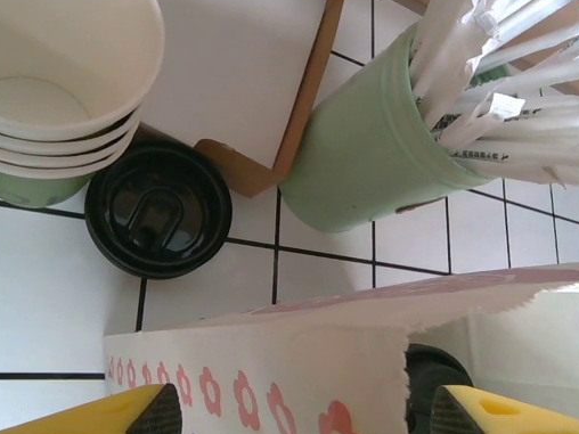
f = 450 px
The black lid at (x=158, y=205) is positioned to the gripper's left.
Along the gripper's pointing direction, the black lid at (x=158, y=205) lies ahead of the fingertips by 0.21 m.
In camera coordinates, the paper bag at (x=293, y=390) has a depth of 0.08 m.
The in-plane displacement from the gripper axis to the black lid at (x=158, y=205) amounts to 0.10 m left and 0.04 m down.
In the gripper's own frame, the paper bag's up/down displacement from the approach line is 0.01 m up.
